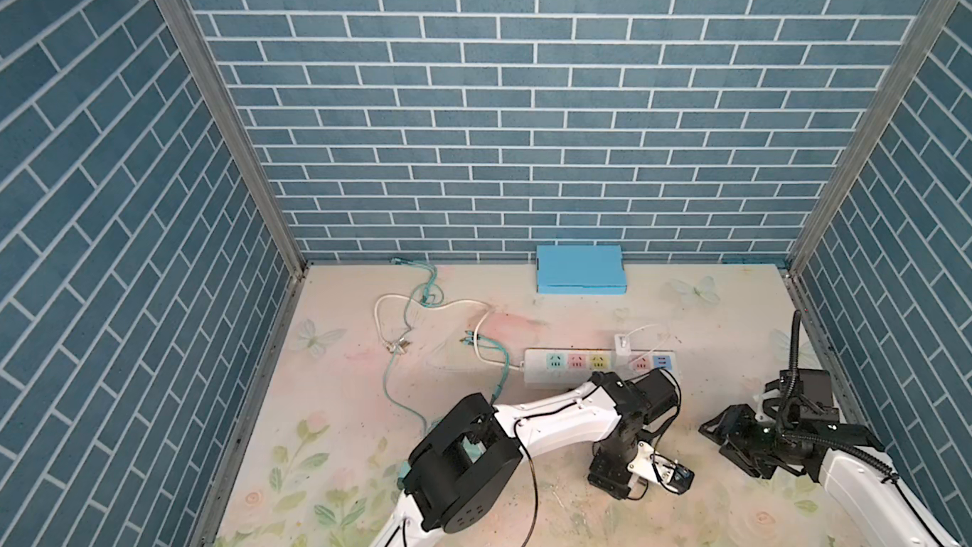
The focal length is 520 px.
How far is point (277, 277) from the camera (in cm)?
121.0
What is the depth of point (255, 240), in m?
1.116
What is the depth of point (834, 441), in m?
0.593
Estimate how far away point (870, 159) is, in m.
1.024
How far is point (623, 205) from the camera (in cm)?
115.5
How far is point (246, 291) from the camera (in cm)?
107.0
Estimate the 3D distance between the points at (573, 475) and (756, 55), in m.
0.796
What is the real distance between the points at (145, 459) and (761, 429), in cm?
90.3
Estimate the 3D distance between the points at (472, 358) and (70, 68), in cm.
73.8
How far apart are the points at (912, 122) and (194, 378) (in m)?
1.310
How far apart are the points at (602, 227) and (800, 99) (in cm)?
45.1
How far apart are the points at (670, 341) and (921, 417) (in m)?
0.442
